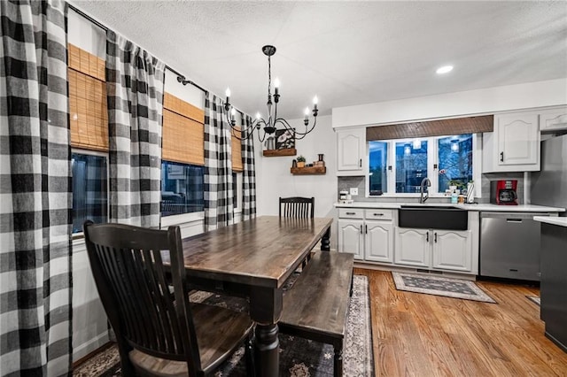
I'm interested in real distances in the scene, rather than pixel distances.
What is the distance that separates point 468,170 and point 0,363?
486 cm

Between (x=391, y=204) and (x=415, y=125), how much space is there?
47.6 inches

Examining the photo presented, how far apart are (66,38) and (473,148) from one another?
4.55 meters

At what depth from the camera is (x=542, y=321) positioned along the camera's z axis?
2020 millimetres

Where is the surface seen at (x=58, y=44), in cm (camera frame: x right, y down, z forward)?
(-140, -90, 146)

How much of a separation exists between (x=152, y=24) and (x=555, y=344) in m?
3.85

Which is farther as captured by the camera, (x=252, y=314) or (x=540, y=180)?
(x=540, y=180)

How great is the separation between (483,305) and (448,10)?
8.70 ft

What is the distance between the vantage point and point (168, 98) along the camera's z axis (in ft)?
8.06

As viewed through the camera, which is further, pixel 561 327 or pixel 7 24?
pixel 561 327

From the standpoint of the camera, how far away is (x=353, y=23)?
1.80 m

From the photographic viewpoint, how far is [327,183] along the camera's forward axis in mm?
4078

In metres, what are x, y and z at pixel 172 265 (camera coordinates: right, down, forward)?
(-0.36, 0.25, 0.77)

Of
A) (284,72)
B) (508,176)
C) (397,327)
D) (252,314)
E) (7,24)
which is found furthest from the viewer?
(508,176)

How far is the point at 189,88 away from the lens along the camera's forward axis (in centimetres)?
279

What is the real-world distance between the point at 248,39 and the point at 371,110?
2.24 m

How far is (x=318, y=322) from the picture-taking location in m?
1.26

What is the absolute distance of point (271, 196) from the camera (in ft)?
14.5

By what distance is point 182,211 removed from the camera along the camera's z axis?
2852 mm

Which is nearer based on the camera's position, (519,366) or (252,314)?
(252,314)

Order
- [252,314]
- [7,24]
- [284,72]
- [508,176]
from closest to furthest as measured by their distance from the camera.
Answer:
1. [252,314]
2. [7,24]
3. [284,72]
4. [508,176]

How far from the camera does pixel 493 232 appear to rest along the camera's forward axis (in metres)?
2.82

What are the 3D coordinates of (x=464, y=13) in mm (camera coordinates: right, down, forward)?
(1323, -1278, 1716)
